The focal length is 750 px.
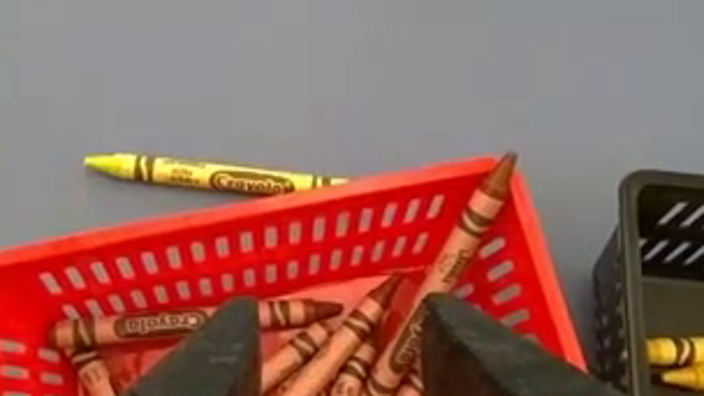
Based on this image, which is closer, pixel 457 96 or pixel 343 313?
pixel 343 313

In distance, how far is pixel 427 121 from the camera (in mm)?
280

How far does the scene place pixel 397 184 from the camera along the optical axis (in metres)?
0.207

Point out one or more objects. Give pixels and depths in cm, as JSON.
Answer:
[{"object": "red tray", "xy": [28, 346], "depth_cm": 20.3}]

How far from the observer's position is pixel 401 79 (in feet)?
0.933

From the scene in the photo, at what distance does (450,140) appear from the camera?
10.96 inches

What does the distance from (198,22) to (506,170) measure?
13.7 cm

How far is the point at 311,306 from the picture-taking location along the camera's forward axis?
0.240m

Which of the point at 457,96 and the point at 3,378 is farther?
the point at 457,96

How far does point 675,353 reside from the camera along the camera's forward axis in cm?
24.7

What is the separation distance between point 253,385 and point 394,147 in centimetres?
19.2

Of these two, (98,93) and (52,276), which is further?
(98,93)

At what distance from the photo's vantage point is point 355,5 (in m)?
0.294

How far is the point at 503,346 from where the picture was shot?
0.293 ft

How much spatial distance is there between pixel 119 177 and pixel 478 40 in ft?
0.470

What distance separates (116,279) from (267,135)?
85 millimetres

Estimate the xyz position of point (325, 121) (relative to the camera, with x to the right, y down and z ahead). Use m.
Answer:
(-0.010, -0.027, 0.275)

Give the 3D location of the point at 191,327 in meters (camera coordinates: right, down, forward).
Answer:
(-0.050, 0.040, 0.231)
